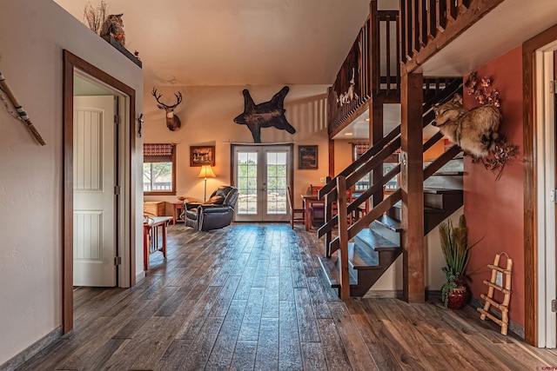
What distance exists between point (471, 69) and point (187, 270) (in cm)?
376

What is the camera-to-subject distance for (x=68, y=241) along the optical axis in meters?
2.31

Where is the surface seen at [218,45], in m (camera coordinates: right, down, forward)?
(-1.11, -2.62, 5.70)

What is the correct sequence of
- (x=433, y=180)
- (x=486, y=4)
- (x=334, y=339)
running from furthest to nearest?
(x=433, y=180)
(x=334, y=339)
(x=486, y=4)

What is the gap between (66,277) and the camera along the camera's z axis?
7.52 feet

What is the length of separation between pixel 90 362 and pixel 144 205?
6172mm

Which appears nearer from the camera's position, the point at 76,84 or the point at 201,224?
the point at 76,84

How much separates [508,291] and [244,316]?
79.4 inches

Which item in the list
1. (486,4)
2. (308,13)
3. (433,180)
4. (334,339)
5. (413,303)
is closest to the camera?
(486,4)

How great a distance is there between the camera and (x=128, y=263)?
3244 mm

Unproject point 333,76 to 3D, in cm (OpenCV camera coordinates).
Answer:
(129, -255, 711)

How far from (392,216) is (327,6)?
3.22 metres

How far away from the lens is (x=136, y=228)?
3371 millimetres

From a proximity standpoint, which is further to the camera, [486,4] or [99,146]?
[99,146]

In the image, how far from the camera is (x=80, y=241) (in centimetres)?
326

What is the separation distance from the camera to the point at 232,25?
506 centimetres

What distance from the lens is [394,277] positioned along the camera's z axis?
299 cm

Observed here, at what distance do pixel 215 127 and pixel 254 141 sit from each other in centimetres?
113

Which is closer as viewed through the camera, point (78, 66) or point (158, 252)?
point (78, 66)

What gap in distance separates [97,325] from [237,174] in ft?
19.8

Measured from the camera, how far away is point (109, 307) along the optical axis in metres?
2.76

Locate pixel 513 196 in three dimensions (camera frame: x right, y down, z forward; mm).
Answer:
(1752, 85, 2279)

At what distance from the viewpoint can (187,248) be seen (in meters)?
5.14
